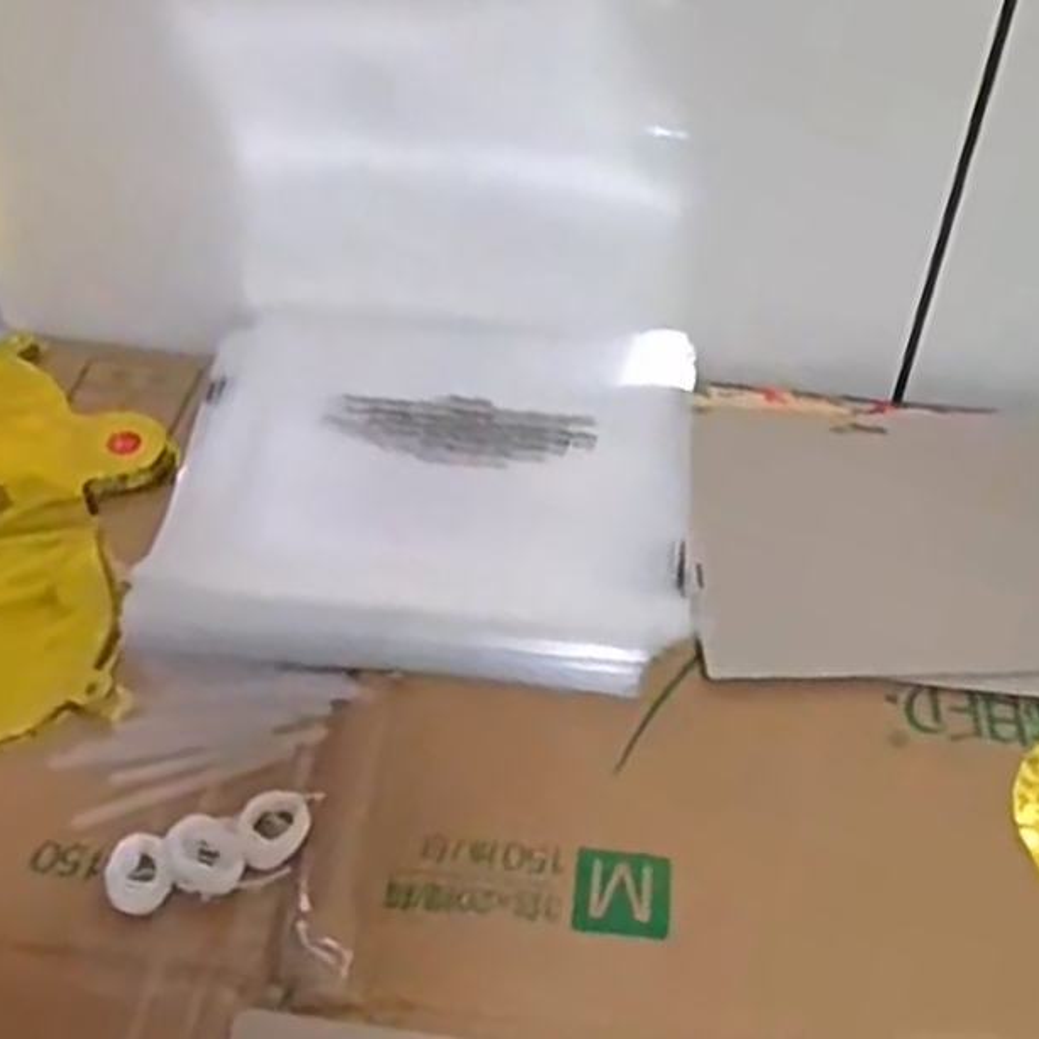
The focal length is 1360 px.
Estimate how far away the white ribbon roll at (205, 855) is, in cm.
46.4
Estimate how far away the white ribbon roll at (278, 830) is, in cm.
47.4
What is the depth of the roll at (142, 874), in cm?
45.5
